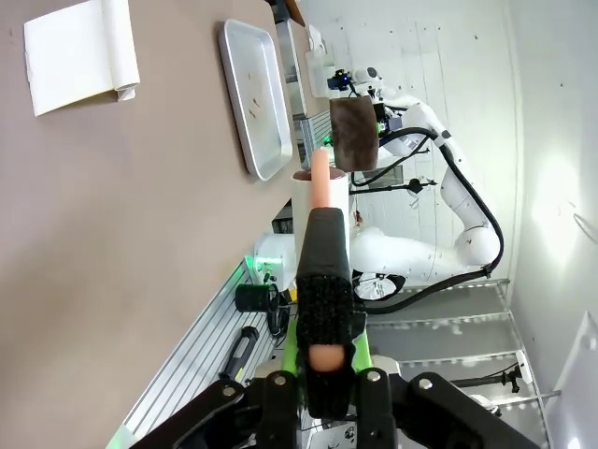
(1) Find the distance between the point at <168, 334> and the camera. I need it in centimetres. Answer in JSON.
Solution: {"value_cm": 42.3}
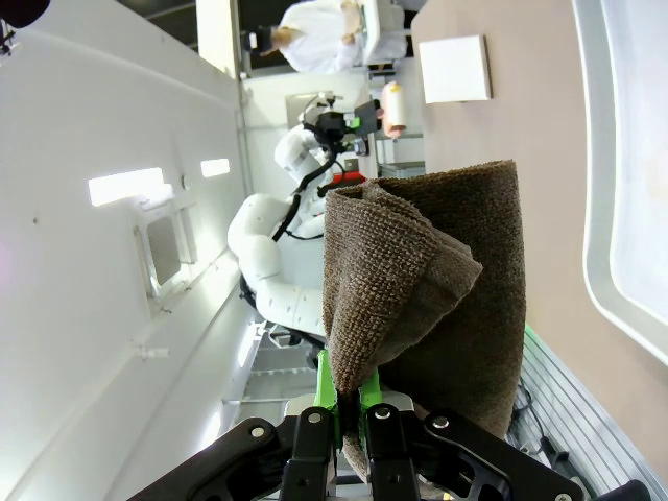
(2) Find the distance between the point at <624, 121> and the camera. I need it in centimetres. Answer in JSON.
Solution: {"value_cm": 24.6}
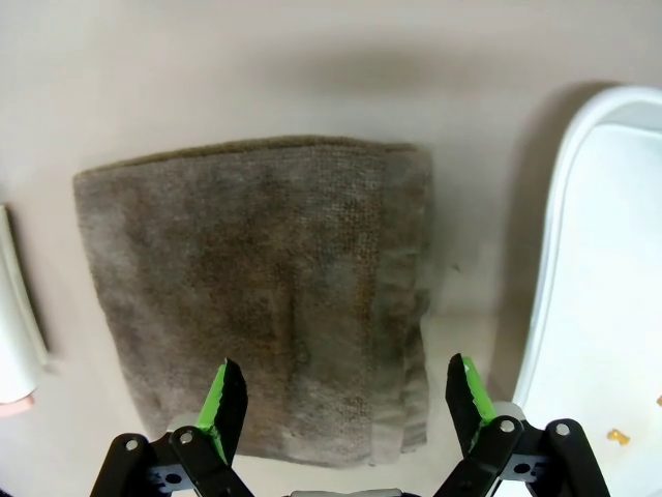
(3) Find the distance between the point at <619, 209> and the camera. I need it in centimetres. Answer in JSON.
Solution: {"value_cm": 13.9}
